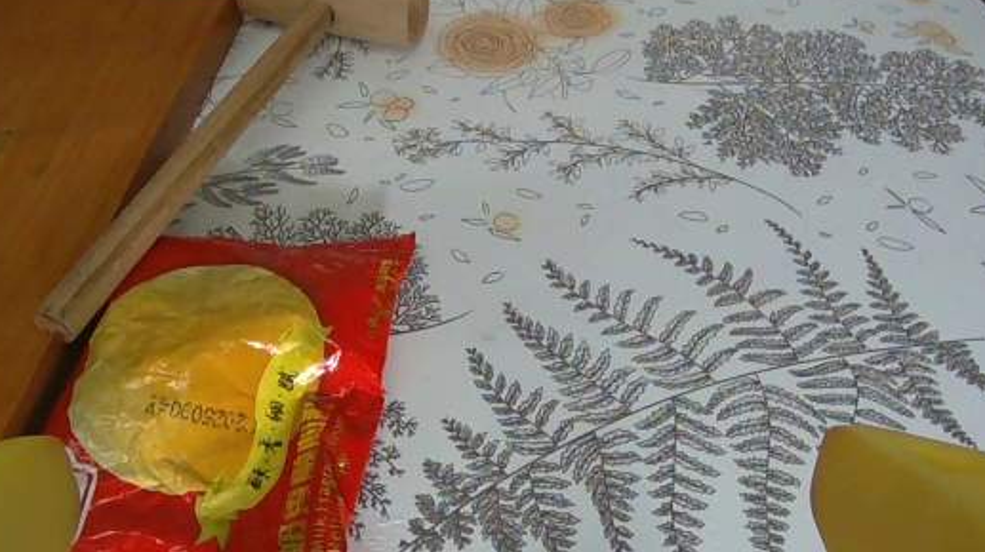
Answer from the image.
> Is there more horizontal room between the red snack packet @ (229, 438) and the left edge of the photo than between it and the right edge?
No
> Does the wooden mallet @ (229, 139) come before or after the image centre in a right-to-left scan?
After
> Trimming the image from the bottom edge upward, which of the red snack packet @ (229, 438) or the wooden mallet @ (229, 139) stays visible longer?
The wooden mallet
